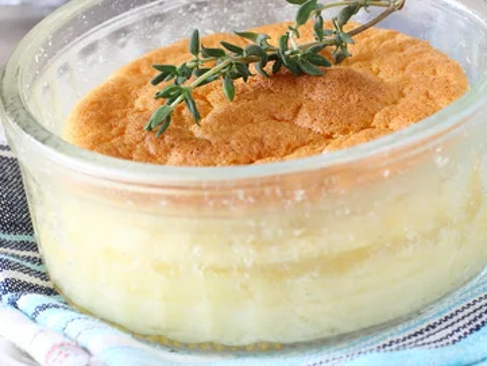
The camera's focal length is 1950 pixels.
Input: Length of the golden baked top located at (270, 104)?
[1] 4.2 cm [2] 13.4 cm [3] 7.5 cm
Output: 3
